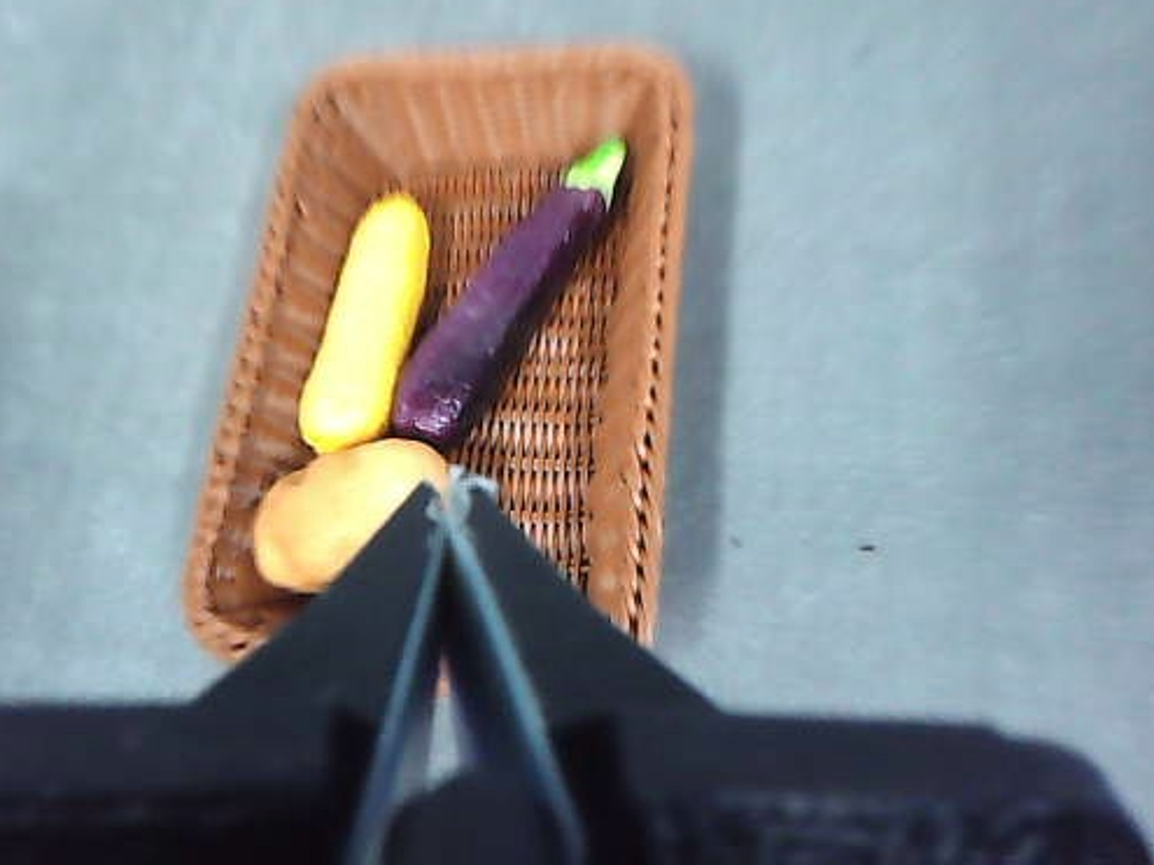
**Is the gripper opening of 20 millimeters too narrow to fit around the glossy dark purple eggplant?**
yes

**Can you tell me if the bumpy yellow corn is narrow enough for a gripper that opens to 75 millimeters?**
yes

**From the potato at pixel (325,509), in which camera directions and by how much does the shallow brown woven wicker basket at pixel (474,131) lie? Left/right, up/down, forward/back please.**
right 61 millimeters, then up 169 millimeters, then forward 108 millimeters

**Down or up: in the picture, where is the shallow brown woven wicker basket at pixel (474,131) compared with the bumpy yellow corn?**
up

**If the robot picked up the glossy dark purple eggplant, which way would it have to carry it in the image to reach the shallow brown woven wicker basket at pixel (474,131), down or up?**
up

